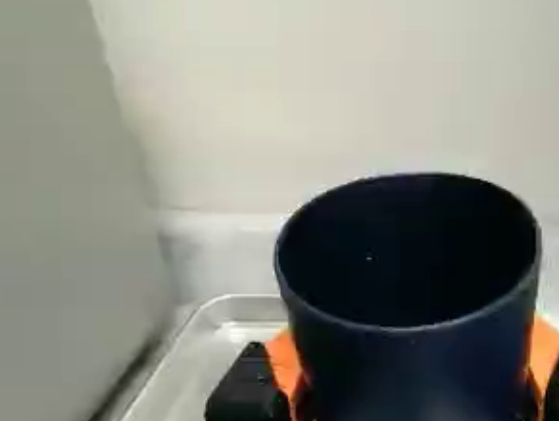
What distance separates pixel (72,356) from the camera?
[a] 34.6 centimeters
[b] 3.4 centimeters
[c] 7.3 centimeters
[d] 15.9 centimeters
a

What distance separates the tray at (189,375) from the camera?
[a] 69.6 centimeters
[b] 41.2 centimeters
b

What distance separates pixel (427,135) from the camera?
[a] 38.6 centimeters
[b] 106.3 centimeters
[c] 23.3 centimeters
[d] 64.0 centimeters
a

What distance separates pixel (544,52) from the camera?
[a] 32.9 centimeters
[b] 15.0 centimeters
a

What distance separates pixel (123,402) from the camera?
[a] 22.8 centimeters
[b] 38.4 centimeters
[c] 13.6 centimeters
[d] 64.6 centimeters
b

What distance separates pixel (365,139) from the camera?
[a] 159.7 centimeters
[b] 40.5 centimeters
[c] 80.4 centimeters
b

